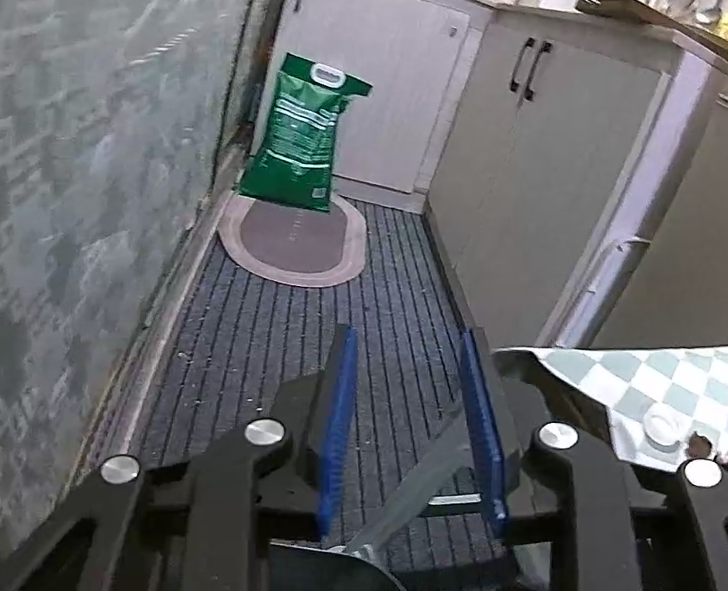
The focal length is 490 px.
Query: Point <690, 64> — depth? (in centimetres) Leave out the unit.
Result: 49.9
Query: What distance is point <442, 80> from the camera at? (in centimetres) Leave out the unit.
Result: 132.9
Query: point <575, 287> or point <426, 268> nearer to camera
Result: point <575, 287>
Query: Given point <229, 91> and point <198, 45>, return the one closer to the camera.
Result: point <198, 45>
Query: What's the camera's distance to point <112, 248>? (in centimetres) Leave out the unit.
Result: 48.0
